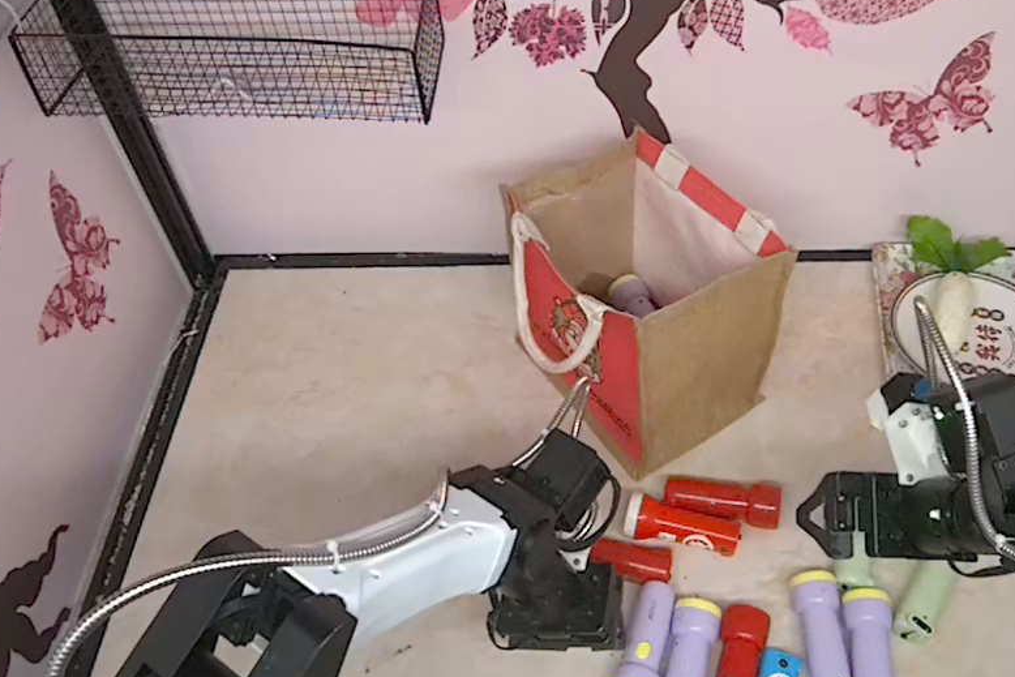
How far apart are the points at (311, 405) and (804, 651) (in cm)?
60.9
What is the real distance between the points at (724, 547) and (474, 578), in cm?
38.6
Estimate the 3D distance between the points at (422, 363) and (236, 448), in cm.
22.6
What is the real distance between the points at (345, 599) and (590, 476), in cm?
30.0
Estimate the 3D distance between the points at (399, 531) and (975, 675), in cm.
60.5
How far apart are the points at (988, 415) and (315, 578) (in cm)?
43.4
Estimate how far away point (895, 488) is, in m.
0.73
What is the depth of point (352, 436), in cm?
106.0
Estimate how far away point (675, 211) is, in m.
1.04
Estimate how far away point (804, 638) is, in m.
0.89
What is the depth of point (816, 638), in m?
0.89
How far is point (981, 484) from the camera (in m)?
0.62
